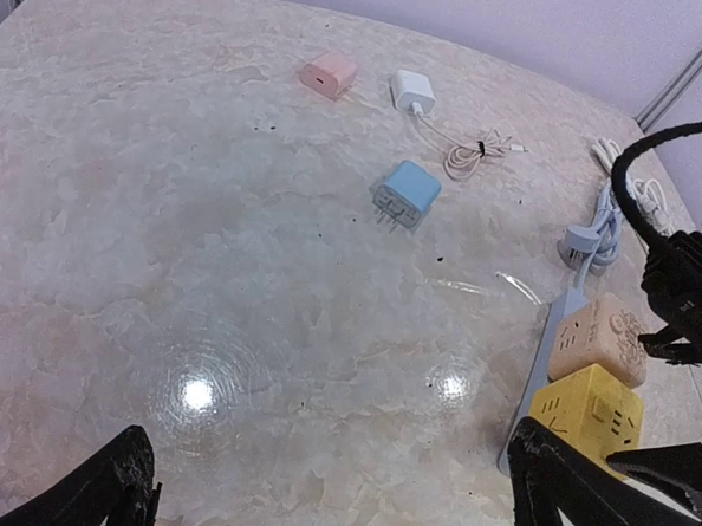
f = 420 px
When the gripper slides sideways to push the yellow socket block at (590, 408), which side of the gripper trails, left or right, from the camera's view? left
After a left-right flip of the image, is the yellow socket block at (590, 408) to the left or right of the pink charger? left
